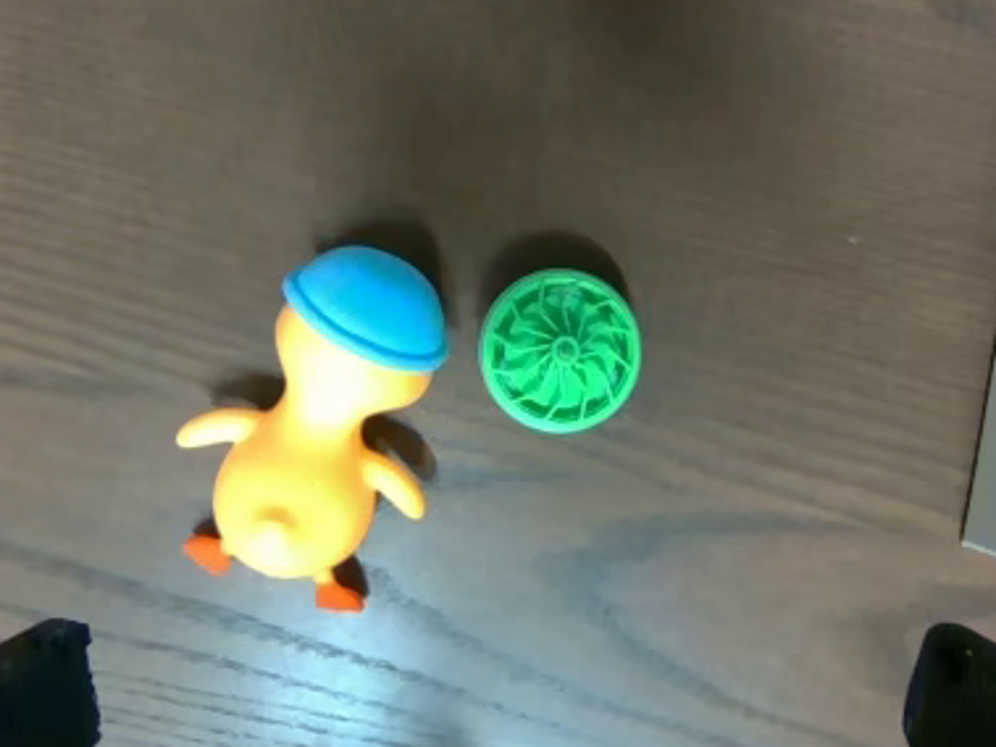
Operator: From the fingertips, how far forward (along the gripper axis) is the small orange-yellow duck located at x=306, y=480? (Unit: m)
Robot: Along the tool axis, the small orange-yellow duck located at x=306, y=480 sits beyond the tool tip by 0.142 metres.
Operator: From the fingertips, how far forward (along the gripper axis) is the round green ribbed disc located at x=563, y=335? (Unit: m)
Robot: Along the tool axis, the round green ribbed disc located at x=563, y=335 sits beyond the tool tip by 0.175 metres.
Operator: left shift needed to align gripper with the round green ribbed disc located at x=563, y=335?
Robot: no
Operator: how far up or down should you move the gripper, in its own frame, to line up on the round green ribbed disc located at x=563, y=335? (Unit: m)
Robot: The gripper's vertical error to the round green ribbed disc located at x=563, y=335, expressed in its own frame, is 0.037 metres down.
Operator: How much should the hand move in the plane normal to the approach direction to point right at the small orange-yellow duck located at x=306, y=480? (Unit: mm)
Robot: The sideways and vertical offset from the gripper's axis to the small orange-yellow duck located at x=306, y=480 is 54 millimetres to the left and 69 millimetres down.
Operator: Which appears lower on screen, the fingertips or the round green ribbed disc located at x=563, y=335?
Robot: In the image, the fingertips appear lower than the round green ribbed disc located at x=563, y=335.
